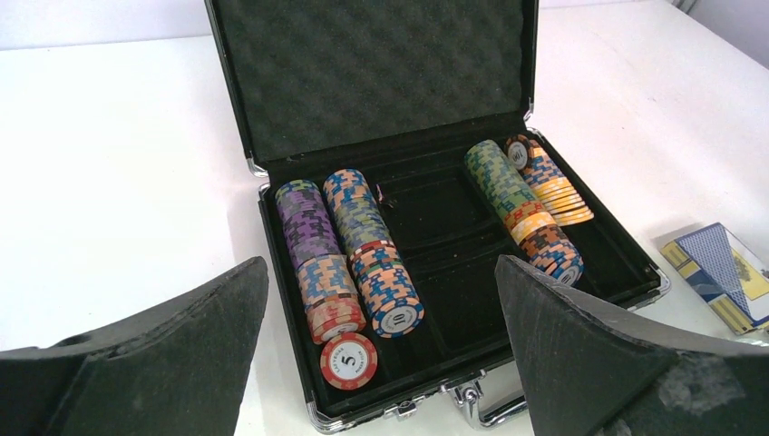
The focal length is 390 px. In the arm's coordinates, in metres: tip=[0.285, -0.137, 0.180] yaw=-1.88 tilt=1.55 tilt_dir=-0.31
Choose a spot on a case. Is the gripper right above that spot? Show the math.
Case: pixel (374, 85)
Where the gripper would land: (365, 379)
Error right in the picture ≈ -0.002 m
Error up in the picture ≈ 0.243 m
Picture right, in the arm's axes = (cos(yaw), sin(yaw)) = (cos(-1.88), sin(-1.88)) = (-0.304, -0.953)
Picture up, in the arm's axes = (-sin(yaw), cos(yaw)) = (0.953, -0.304)
Move = error right * picture right + error up * picture up = -0.002 * (-0.304, -0.953) + 0.243 * (0.953, -0.304) = (0.232, -0.072) m
Target = tip + move = (0.285, -0.137) + (0.232, -0.072) = (0.517, -0.209) m
Length of the move = sqrt(0.232^2 + (-0.072)^2) = 0.243 m
Lined up (within 0.02 m)? 0.243 >= 0.02, so no
